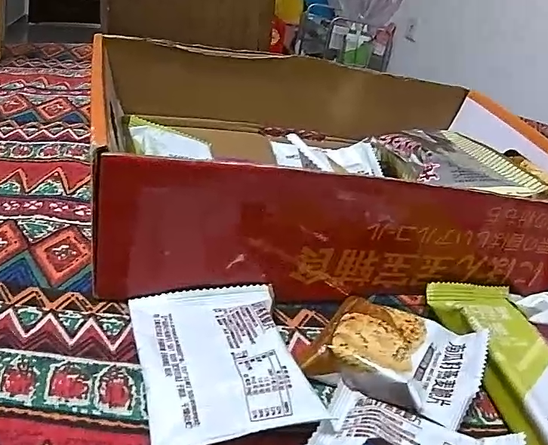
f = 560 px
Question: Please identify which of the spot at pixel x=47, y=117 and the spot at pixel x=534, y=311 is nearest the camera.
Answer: The spot at pixel x=534, y=311

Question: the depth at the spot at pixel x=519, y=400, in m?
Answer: 0.209 m

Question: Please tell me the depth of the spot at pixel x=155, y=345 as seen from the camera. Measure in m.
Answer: 0.212 m

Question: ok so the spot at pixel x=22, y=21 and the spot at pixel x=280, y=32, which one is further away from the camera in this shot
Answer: The spot at pixel x=22, y=21

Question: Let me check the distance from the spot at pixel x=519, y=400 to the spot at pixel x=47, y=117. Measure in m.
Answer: 0.378 m

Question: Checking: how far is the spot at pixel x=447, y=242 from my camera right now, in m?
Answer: 0.266 m

